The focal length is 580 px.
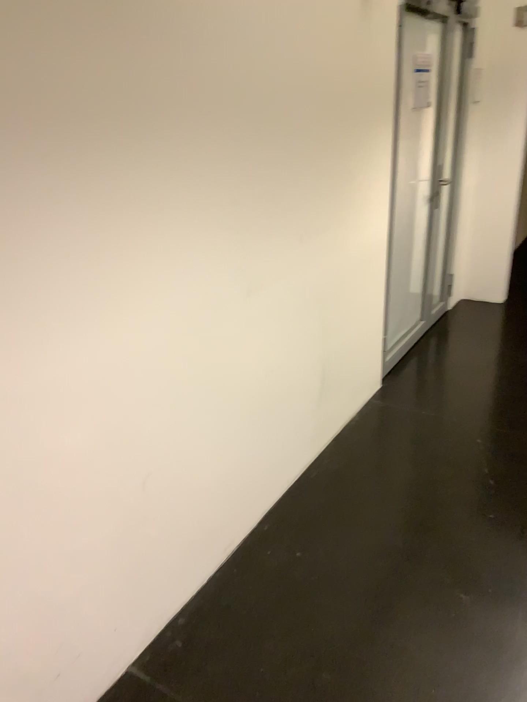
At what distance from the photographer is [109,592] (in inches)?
64.4

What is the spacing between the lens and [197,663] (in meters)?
1.77

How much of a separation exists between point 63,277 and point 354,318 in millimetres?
1891

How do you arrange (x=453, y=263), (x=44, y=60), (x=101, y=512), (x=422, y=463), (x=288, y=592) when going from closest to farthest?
(x=44, y=60)
(x=101, y=512)
(x=288, y=592)
(x=422, y=463)
(x=453, y=263)

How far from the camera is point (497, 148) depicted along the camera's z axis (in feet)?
14.1

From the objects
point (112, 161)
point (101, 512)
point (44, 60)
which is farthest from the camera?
point (101, 512)

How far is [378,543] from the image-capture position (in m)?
2.22

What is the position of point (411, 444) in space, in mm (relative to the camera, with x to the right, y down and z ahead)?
(729, 493, 2854)

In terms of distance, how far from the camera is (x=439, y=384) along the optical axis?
11.3ft

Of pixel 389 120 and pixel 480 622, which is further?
pixel 389 120

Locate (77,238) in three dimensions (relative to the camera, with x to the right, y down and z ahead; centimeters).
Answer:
(-42, -24, 133)

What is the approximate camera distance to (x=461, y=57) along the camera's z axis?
4.14 m

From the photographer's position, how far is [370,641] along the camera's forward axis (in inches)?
71.5

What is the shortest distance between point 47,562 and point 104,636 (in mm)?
393

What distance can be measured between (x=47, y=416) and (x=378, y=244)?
2216 mm

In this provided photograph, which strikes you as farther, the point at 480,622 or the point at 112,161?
the point at 480,622

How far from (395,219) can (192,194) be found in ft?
6.75

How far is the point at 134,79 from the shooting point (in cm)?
140

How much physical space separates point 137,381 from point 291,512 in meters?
1.10

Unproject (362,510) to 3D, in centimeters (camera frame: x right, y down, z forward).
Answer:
(41, 69, 241)

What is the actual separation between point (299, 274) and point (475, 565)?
4.15 feet

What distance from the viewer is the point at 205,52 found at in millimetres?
1620
